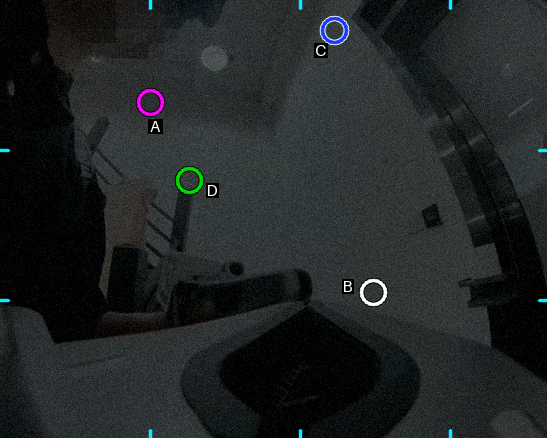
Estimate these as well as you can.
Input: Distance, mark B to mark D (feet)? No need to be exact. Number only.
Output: 12
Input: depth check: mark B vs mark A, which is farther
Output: mark A
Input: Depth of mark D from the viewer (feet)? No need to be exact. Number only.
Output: 12
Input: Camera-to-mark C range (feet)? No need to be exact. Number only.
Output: 6
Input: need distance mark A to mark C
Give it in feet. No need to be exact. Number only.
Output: 14
